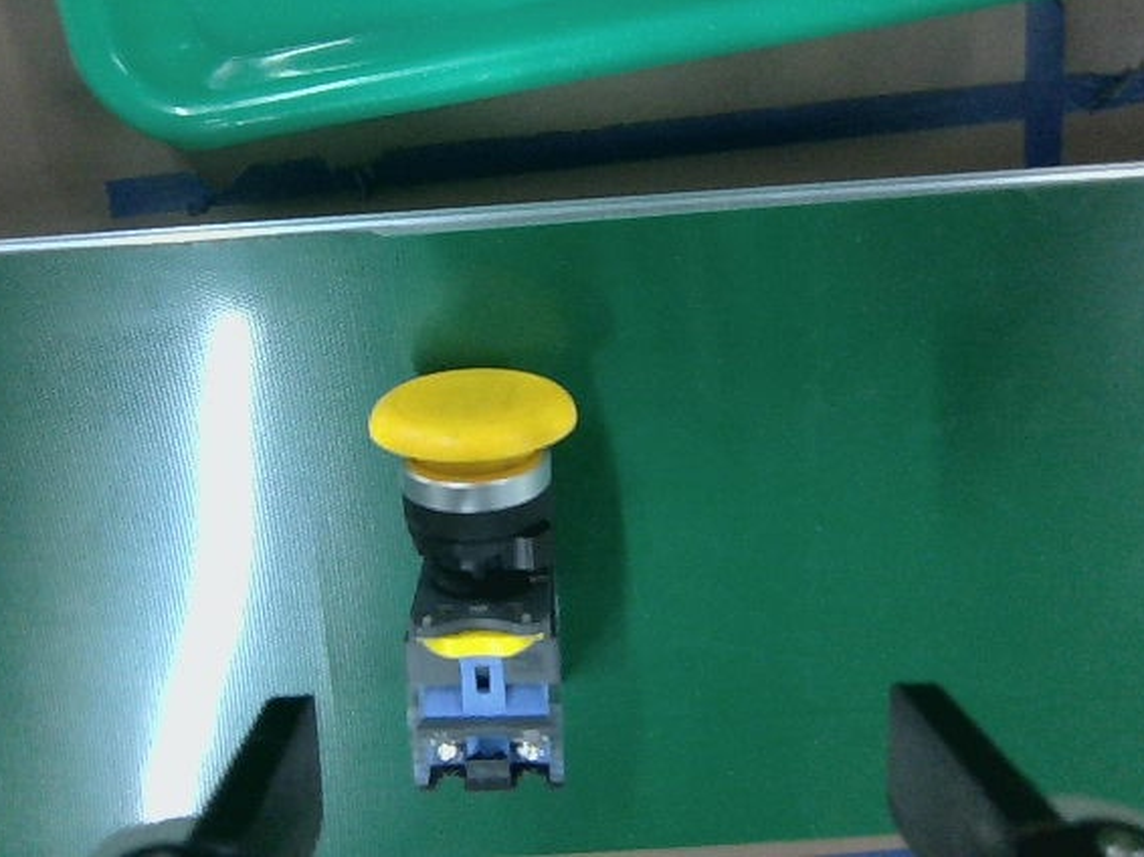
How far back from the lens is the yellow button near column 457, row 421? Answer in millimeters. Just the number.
173

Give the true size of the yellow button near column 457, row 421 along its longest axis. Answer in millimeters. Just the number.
39

